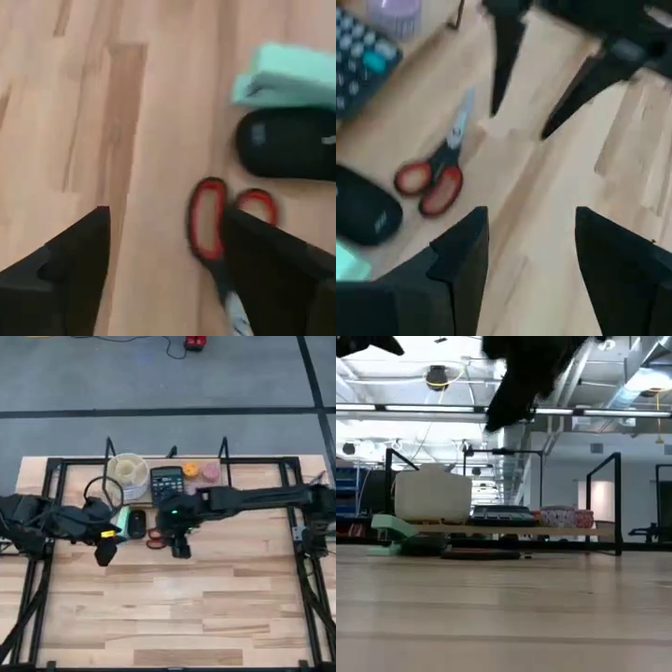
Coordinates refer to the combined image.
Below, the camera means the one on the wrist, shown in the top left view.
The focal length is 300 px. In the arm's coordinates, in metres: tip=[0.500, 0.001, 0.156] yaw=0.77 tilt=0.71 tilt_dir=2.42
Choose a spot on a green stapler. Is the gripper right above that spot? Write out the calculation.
Green stapler: at (310, 79)
Spot straight below the gripper: (165, 251)
Error right in the image ~ 0.115 m
Error up in the image ~ 0.123 m
Image right, in the arm's axes = (cos(yaw), sin(yaw)) = (cos(0.77), sin(0.77)) = (0.718, 0.696)
Image up, in the arm's axes = (-sin(yaw), cos(yaw)) = (-0.696, 0.718)
Move = error right * image right + error up * image up = 0.115 * (0.718, 0.696) + 0.123 * (-0.696, 0.718) = (-0.003, 0.168) m
Target = tip + move = (0.500, 0.001) + (-0.003, 0.168) = (0.497, 0.169) m
Length of the move = sqrt((-0.003)**2 + 0.168**2) = 0.168 m
Lined up (within 0.02 m)? 0.168 >= 0.02, so no
